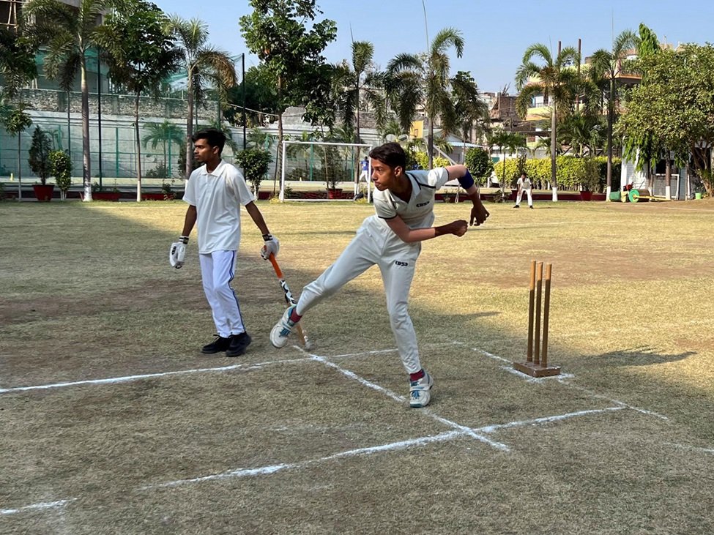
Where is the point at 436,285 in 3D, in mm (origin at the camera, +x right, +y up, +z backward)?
(1109, -254, -11885)

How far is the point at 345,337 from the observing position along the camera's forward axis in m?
8.29

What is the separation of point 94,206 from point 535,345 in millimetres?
28099

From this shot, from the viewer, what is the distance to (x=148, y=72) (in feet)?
128

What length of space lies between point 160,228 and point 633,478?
60.1 feet

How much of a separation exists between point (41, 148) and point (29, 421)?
122 ft

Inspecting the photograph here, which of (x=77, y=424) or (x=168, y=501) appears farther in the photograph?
(x=77, y=424)

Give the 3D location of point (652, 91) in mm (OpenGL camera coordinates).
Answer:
(16170, 9674, -46445)

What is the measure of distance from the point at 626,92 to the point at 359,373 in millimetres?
47958

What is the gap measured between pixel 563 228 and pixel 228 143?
2780cm

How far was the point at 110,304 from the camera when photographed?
33.3ft

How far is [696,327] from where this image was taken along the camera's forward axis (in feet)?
29.6

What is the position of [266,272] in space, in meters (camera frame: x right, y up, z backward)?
(-1.36, -0.08, -13.10)

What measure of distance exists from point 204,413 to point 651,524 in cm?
299

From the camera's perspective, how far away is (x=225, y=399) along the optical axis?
20.0 ft

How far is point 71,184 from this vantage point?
41429mm

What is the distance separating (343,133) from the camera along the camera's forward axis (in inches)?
1911

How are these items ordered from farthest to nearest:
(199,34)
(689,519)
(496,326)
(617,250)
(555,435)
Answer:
1. (199,34)
2. (617,250)
3. (496,326)
4. (555,435)
5. (689,519)

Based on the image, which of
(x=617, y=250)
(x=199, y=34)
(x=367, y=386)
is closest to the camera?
(x=367, y=386)

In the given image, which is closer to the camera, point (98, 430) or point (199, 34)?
point (98, 430)

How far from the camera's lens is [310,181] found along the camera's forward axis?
44078mm

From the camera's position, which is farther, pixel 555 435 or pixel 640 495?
pixel 555 435

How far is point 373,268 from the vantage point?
13603 millimetres
